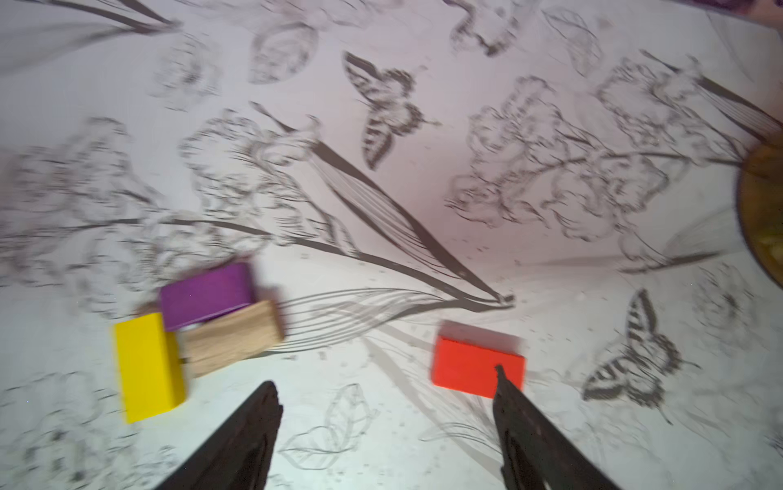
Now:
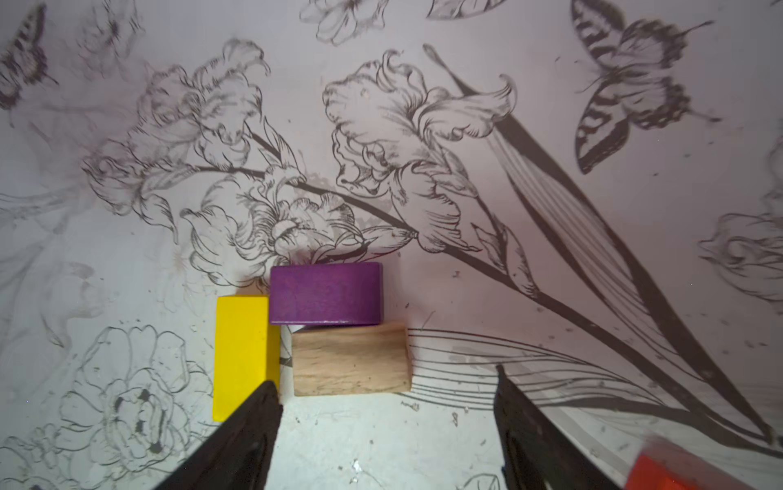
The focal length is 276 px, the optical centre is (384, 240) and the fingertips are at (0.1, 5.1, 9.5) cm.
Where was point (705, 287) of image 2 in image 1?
[451, 222]
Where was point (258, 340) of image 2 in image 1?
[155, 347]
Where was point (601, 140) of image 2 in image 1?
[379, 147]
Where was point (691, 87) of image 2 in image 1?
[422, 106]
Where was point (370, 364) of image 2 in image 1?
[247, 334]
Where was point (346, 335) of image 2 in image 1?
[225, 320]
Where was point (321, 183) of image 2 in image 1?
[191, 216]
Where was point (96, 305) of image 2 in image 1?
out of view
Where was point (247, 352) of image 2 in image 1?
[148, 361]
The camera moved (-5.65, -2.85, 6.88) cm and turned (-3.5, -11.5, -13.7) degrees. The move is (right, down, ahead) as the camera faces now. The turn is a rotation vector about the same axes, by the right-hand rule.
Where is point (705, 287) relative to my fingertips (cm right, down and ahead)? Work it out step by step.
In image 1: (451, 222)
Lens distortion: small
With the camera's turn undone = (451, 222) rotated by (3.5, 11.5, 13.7) degrees = (518, 228)
Shift in x = 518 - 705 = -187 px
Pixels from centre = 518 - 384 = 134 px
Depth = (focal length * move right - pixels from centre * move ahead) / shift = (276 * (-5.65) - 134 * 6.88) / (-187) = (-1559.4 - 921.92) / (-187) = -2481.32 / (-187) = 13.3 cm
Right of the camera ≈ 15.6 cm
Down from the camera ≈ 2.1 cm
From the fingertips = (right, down, depth) - fingertips = (15.6, 2.1, 13.3) - (0.1, 5.1, 9.5) = (15.5, -3.0, 3.8) cm
Between the fingers? no
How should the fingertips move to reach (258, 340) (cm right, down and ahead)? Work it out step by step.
In image 1: (155, 347)
Lens distortion: small
With the camera's turn undone = (155, 347) rotated by (3.5, 11.5, 13.7) degrees = (225, 273)
Shift in y = 273 - 340 = -67 px
Pixels from centre = 273 - 240 = 33 px
Depth = (focal length * move down - pixels from centre * move ahead) / shift = (276 * (-2.85) - 33 * 6.88) / (-67) = (-786.6 - 227.04) / (-67) = -1013.64 / (-67) = 15.1 cm
Right of the camera ≈ -6.9 cm
Down from the camera ≈ 5.1 cm
From the fingertips = (right, down, depth) - fingertips = (-6.9, 5.1, 15.1) - (0.1, 5.1, 9.5) = (-7.0, 0.0, 5.6) cm
Between the fingers? no
